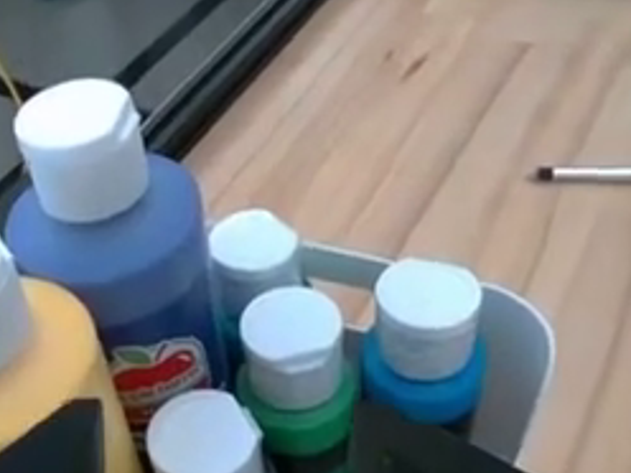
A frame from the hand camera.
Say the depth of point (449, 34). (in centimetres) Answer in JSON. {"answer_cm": 52.5}
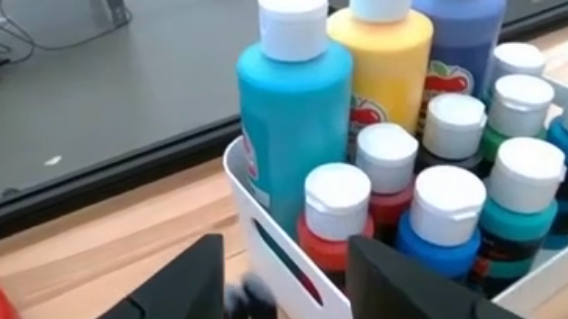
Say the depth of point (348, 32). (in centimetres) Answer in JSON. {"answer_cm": 23.1}
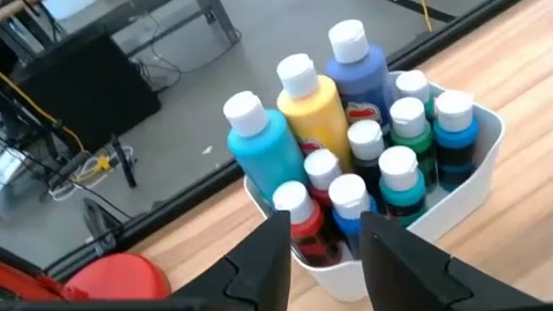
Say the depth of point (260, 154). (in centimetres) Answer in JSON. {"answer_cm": 27.7}
